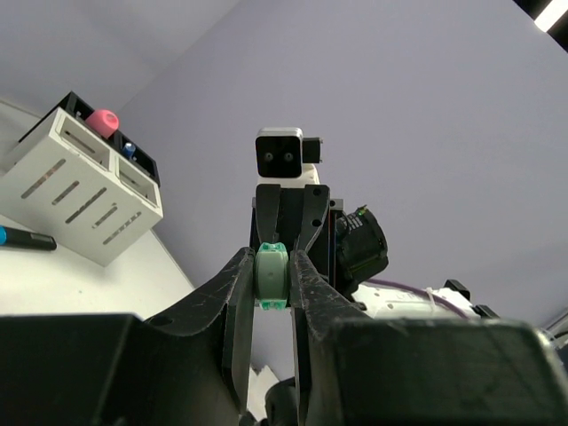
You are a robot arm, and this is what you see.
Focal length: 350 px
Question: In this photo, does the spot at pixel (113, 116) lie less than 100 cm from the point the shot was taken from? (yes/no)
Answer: yes

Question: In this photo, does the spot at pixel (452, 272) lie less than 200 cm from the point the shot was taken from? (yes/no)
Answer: yes

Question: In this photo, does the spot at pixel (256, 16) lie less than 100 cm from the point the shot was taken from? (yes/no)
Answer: yes

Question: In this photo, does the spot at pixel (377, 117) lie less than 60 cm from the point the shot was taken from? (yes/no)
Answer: no

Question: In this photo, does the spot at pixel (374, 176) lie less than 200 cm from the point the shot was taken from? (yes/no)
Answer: yes

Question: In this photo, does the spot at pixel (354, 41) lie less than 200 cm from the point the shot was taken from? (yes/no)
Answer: yes

